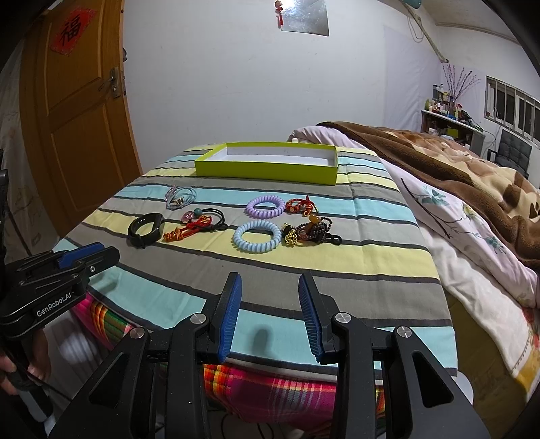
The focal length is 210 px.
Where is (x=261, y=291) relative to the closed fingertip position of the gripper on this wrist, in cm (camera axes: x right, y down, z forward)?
(-0.7, 2.1, 4.8)

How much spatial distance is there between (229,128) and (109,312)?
1406 mm

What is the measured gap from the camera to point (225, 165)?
373 mm

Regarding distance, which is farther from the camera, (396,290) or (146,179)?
(146,179)

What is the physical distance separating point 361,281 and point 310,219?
0.090 meters

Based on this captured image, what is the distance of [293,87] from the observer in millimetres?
1247

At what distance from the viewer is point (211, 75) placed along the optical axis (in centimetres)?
106.3

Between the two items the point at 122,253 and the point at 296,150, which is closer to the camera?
the point at 122,253

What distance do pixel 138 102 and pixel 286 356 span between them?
5.120 feet

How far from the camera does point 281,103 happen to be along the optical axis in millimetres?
1300

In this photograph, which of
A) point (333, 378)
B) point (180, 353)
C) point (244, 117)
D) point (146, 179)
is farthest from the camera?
point (244, 117)

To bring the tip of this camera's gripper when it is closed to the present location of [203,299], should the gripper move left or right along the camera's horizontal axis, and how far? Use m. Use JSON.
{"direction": "left", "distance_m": 0.059}

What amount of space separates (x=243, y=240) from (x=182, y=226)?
0.331 feet

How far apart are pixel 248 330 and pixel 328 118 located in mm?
1682

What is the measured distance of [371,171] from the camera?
38.5 cm

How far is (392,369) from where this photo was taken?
0.054 m

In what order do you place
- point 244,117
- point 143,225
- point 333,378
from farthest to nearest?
1. point 244,117
2. point 143,225
3. point 333,378

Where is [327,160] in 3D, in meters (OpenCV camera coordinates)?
(0.135, -0.152, 0.442)

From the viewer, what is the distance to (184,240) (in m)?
0.241

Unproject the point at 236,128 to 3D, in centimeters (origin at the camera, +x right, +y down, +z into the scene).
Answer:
(-22.6, -69.2, 133.2)

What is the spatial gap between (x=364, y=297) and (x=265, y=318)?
8.9cm

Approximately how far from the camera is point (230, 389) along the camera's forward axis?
0.108 meters

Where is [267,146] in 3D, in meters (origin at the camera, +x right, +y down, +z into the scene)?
(-0.004, -0.197, 0.479)

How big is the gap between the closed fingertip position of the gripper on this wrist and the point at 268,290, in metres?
0.053

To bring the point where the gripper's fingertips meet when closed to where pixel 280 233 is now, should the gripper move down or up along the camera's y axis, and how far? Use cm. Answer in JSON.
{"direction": "up", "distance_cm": 3.0}

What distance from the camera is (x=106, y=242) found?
0.791ft

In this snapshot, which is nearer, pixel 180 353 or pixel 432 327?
pixel 180 353
